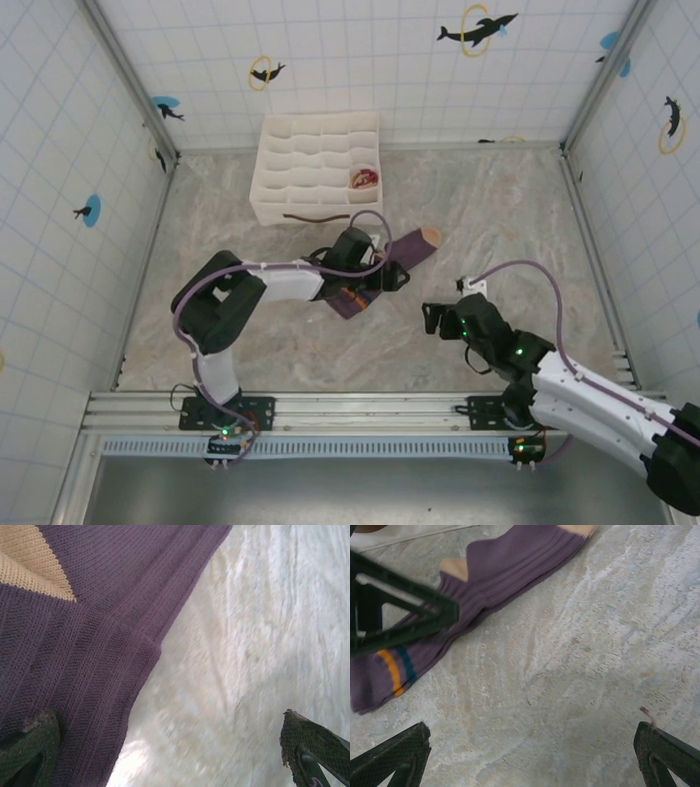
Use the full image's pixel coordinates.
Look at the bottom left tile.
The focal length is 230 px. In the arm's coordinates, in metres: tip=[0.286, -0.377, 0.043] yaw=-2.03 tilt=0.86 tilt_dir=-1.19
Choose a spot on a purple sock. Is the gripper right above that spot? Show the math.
Purple sock: pixel (67, 639)
Where the gripper would land: (131, 715)
Gap right in the picture ~ -0.036 m
Gap up in the picture ~ 0.036 m
Picture right, in the arm's axes = (cos(yaw), sin(yaw)) = (cos(-2.03), sin(-2.03)) = (-0.443, -0.896)
Picture up, in the arm's axes = (-sin(yaw), cos(yaw)) = (0.896, -0.443)
Move = gap right * picture right + gap up * picture up = -0.036 * (-0.443, -0.896) + 0.036 * (0.896, -0.443) = (0.048, 0.016) m
Goal = tip + move = (0.286, -0.377) + (0.048, 0.016) = (0.334, -0.361) m
Distance to move = sqrt(0.048**2 + 0.016**2) = 0.051 m
Lined up (within 0.02 m)? 0.051 >= 0.02, so no
